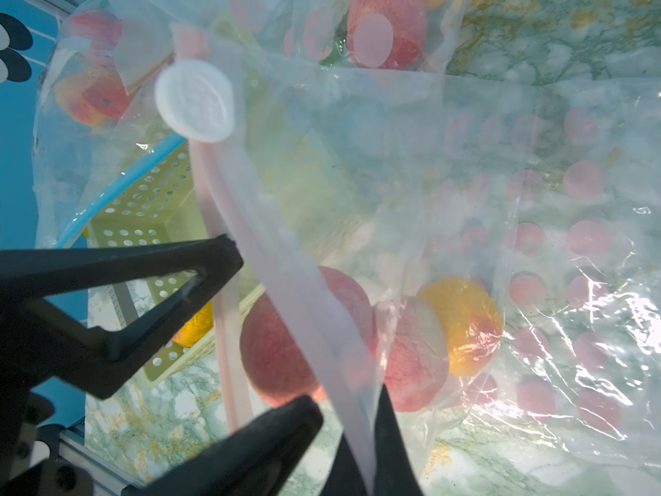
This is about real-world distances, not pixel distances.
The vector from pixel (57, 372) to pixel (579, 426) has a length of 0.31 meters.
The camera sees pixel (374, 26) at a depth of 0.17 meters.
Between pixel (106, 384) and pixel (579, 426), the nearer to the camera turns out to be pixel (106, 384).
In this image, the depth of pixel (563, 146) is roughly 0.20 meters.
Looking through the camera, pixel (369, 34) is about 0.17 meters away.
